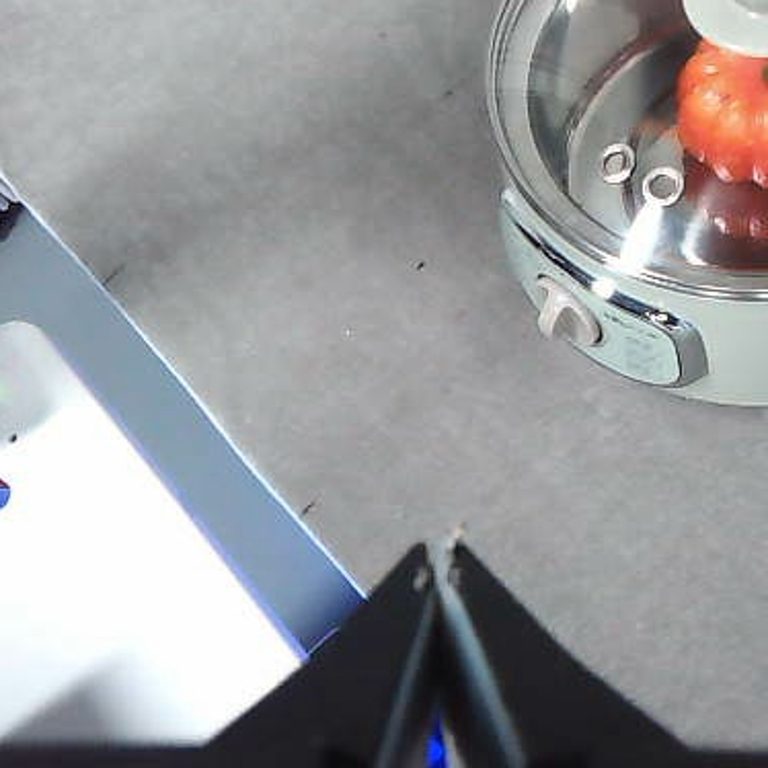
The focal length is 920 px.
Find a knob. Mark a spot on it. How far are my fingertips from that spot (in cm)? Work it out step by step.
Where the fingertips would meet: at (438, 565), depth ≈ 13.4 cm
Knob: at (567, 319), depth ≈ 41.0 cm
Forward = object depth - fingertip depth = 41.0 - 13.4 = 27.6 cm
Right of the fingertips ≈ 5.7 cm
Down from the fingertips ≈ -5.6 cm
Distance = sqrt(forward^2 + right^2 + down^2) = sqrt(27.6^2 + 5.7^2 + (-5.6)^2) = 28.7 cm
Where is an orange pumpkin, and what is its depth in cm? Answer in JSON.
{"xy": [766, 122], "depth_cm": 40.9}
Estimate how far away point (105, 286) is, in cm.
59.8
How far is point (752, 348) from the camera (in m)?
0.38
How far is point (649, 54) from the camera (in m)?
0.49
